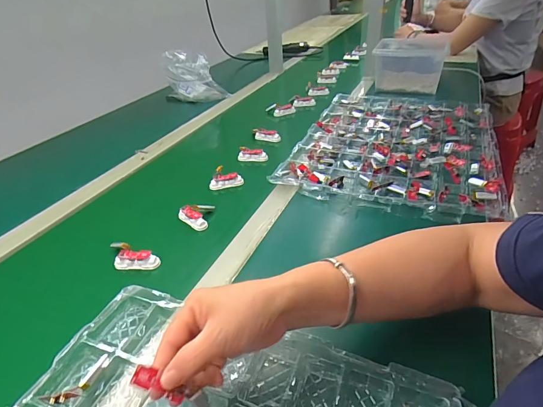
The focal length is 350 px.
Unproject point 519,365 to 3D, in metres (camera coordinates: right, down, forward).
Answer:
(0.710, 0.463, 1.019)

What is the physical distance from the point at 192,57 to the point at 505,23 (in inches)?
44.16

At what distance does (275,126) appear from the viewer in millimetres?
962

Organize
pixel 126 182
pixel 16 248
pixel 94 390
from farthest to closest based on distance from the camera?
pixel 126 182, pixel 16 248, pixel 94 390

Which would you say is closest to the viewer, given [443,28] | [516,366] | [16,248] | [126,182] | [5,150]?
[16,248]

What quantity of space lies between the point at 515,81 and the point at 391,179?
118.7 cm

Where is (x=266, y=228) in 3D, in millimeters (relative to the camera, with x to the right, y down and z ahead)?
(-8, 37, 529)

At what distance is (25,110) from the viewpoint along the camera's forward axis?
1083 mm

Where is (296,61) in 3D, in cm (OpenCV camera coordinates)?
(9.5, -54.0, 133.9)

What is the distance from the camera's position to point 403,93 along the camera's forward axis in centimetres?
96.7

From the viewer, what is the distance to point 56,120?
3.782ft

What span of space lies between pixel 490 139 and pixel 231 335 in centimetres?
69.6

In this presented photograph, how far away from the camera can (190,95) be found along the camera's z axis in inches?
40.44

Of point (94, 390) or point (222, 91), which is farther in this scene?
point (222, 91)

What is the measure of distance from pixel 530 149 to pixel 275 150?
2.143 metres

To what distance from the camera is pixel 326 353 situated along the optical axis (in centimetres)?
35.2

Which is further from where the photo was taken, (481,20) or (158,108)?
(481,20)

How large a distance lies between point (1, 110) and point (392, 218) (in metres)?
1.144

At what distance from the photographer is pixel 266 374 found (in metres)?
0.359

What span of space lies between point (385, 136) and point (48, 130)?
1061 mm

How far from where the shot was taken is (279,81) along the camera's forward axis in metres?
1.157

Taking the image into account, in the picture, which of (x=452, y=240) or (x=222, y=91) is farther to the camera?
(x=222, y=91)

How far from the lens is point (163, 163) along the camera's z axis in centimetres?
77.3
